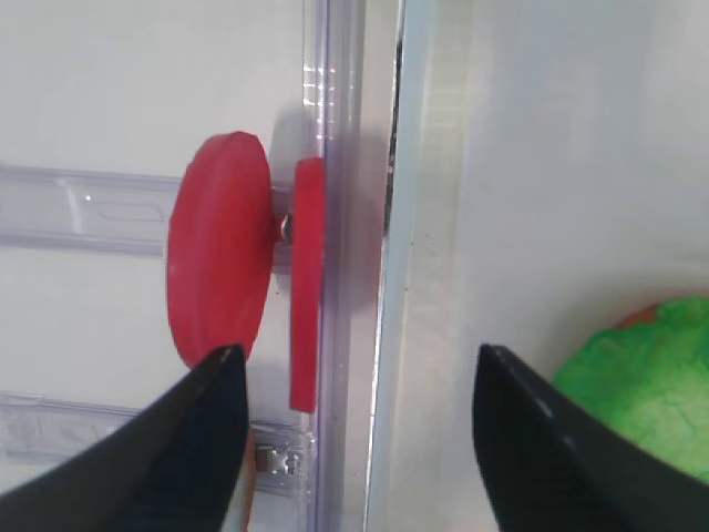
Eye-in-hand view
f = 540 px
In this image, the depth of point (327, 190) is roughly 21.6 centimetres.
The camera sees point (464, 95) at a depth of 19.9 centimetres.
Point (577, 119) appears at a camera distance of 19.6 centimetres.
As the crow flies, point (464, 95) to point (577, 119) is 4.1 centimetres.
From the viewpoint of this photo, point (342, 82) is 20.2 centimetres away.
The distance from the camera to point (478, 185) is 20.8 centimetres.
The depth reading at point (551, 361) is 22.8 centimetres.
